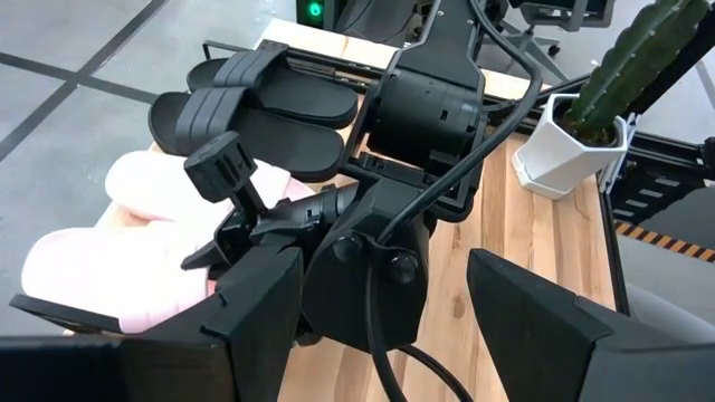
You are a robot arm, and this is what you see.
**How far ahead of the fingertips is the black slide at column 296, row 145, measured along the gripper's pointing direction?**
Approximately 35.9 cm.

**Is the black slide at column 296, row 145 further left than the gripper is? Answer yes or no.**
Yes.

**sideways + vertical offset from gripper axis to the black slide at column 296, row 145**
9.1 cm left, then 3.1 cm down.

